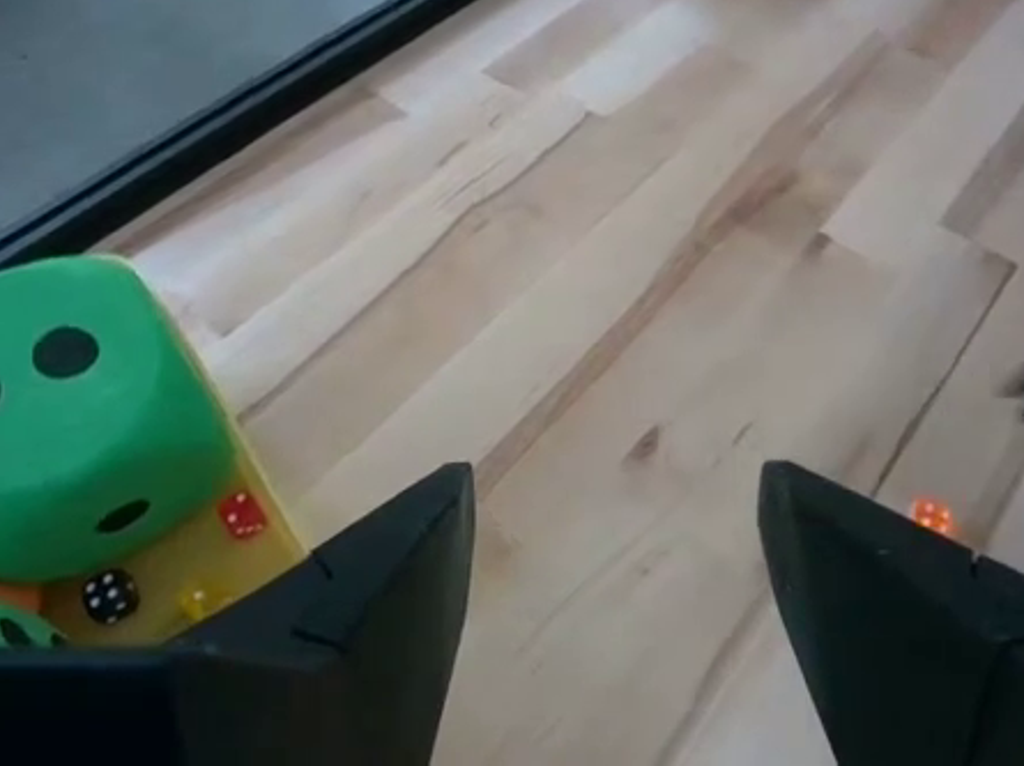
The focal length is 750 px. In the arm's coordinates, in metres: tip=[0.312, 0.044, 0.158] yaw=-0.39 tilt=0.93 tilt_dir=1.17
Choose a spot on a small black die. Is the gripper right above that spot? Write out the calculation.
Small black die: pixel (111, 592)
Where the gripper would land: (581, 695)
Error right in the image ≈ -0.169 m
Error up in the image ≈ 0.033 m
Image right, in the arm's axes = (cos(yaw), sin(yaw)) = (cos(-0.39), sin(-0.39)) = (0.925, -0.380)
Image up, in the arm's axes = (-sin(yaw), cos(yaw)) = (0.380, 0.925)
Move = error right × image right + error up × image up = -0.169 × (0.925, -0.380) + 0.033 × (0.380, 0.925) = (-0.144, 0.095) m
New position = tip + move = (0.312, 0.044) + (-0.144, 0.095) = (0.168, 0.139) m
Distance to move = √((-0.144)² + 0.095²) = 0.173 m
Lined up (within 0.02 m)? 0.173 ≥ 0.02, so no
